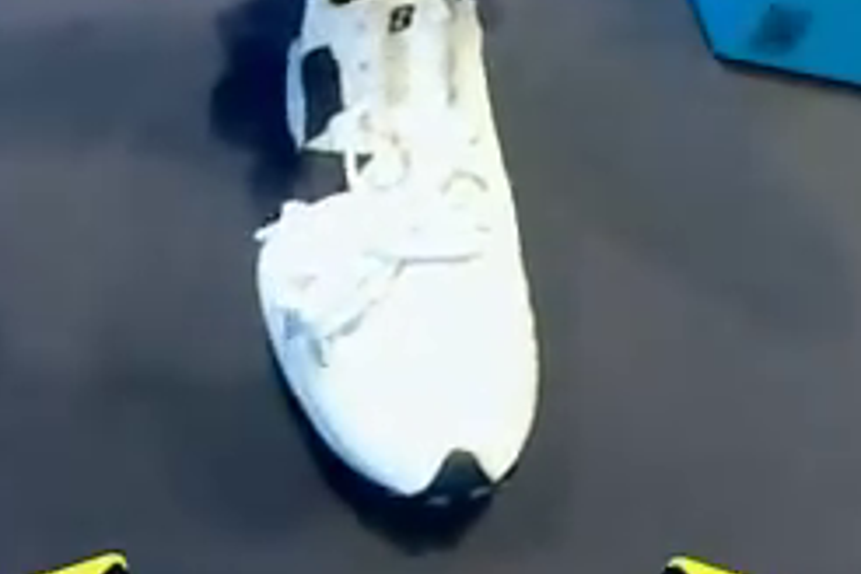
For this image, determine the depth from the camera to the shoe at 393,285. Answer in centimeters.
Approx. 28.3 cm.
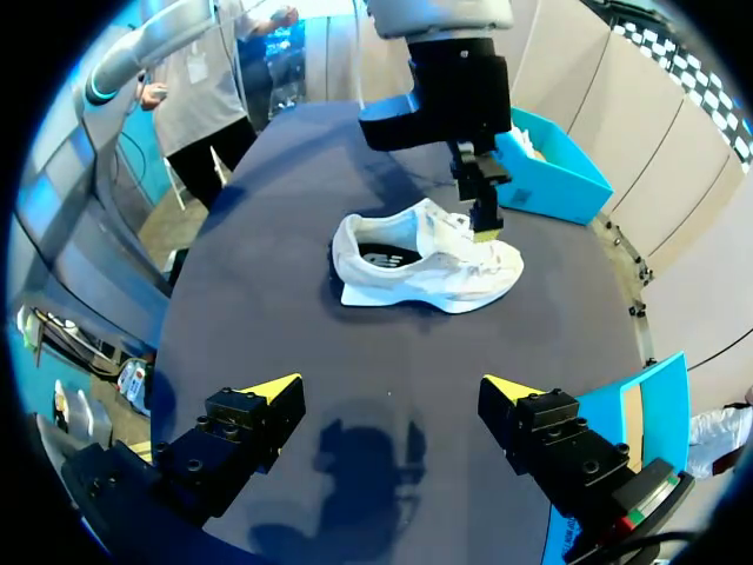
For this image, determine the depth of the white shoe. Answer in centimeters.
Approx. 28.3 cm.
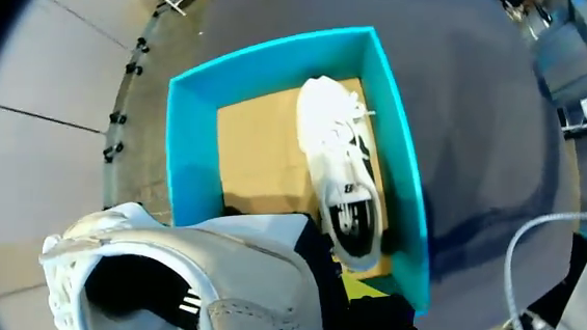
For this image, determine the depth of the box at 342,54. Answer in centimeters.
Approx. 28.1 cm.
